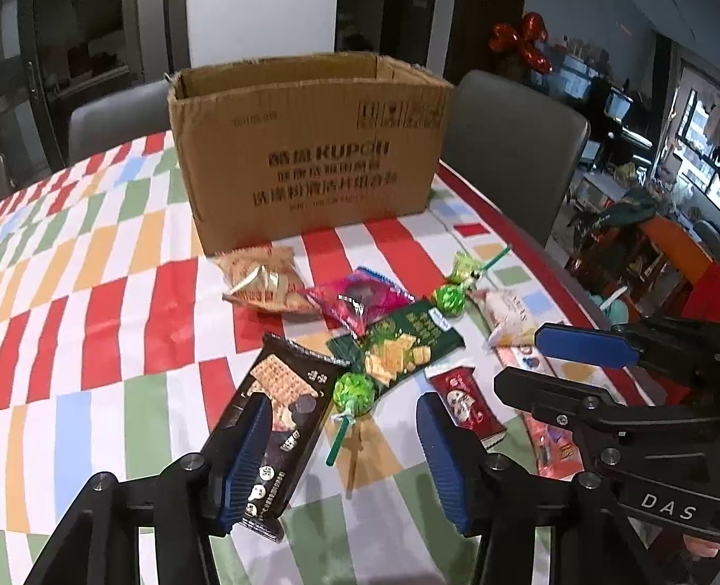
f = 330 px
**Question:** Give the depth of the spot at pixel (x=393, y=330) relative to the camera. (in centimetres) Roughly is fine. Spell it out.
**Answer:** twenty-three centimetres

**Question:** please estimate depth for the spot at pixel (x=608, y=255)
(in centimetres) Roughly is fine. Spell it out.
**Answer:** forty-eight centimetres

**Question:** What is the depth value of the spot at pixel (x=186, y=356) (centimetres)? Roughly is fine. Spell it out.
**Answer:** twenty-one centimetres

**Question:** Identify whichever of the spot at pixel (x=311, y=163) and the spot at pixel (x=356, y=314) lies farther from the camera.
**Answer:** the spot at pixel (x=311, y=163)

